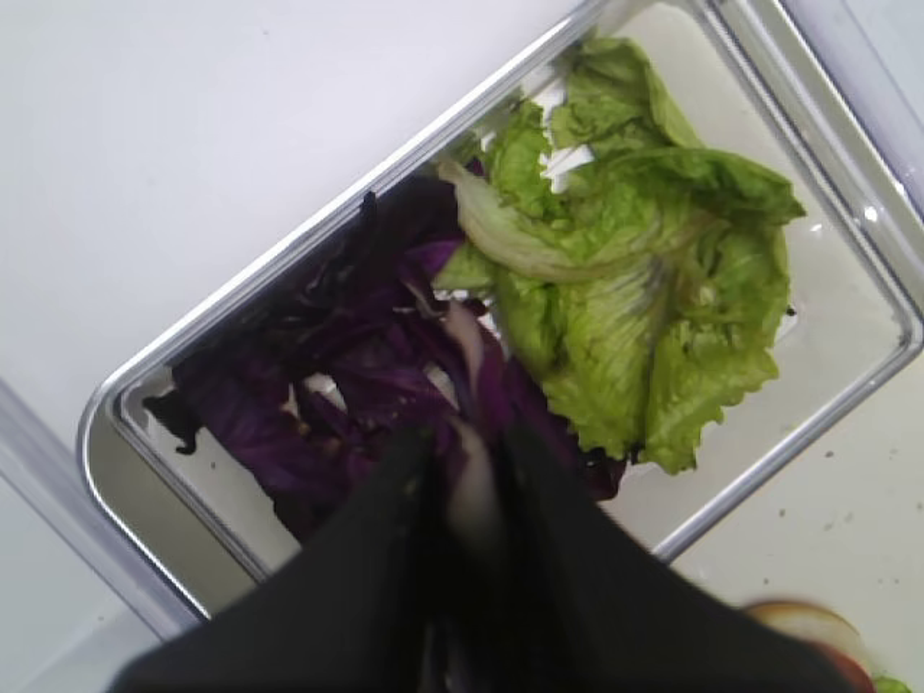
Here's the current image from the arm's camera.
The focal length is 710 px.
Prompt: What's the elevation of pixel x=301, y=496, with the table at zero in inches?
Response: 1.0 in

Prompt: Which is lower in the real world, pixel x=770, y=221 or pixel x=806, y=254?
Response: pixel x=806, y=254

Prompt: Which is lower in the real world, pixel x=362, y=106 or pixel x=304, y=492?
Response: pixel x=362, y=106

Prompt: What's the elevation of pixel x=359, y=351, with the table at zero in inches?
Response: 0.6 in

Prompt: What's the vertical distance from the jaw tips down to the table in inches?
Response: 4.5 in

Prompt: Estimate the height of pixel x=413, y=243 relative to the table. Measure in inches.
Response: 0.9 in

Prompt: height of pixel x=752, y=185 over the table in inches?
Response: 1.5 in

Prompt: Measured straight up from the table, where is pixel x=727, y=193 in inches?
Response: 1.3 in

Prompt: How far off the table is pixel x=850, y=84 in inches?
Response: 0.6 in

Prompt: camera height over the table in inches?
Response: 9.1 in

